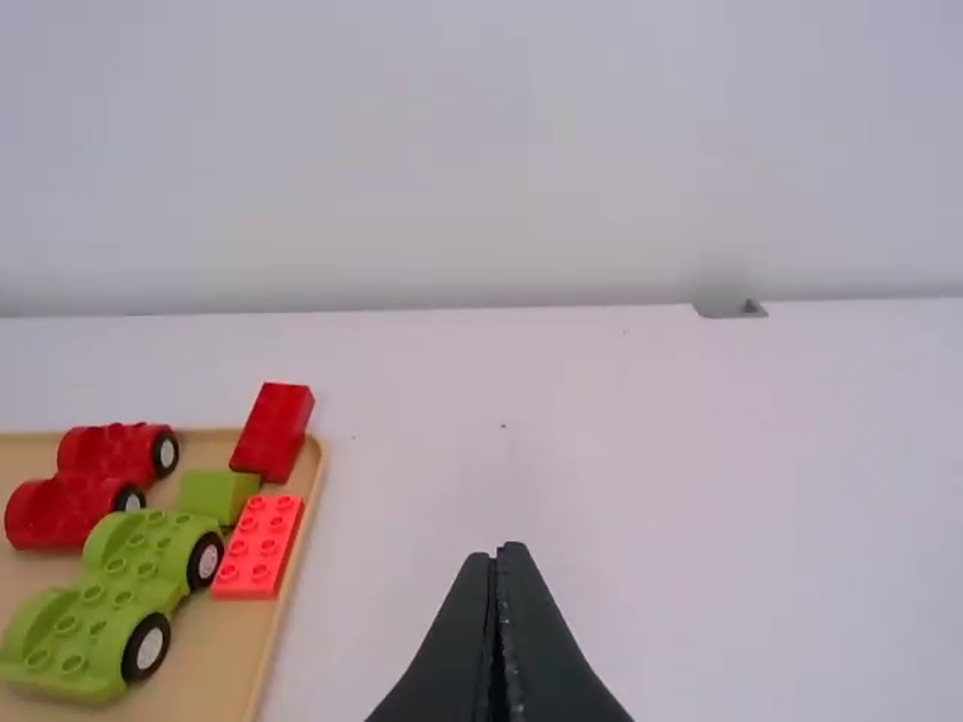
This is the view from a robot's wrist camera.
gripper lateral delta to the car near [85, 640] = Left: 17.5 cm.
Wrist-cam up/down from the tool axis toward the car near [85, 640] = Down.
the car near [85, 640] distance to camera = 24.8 cm.
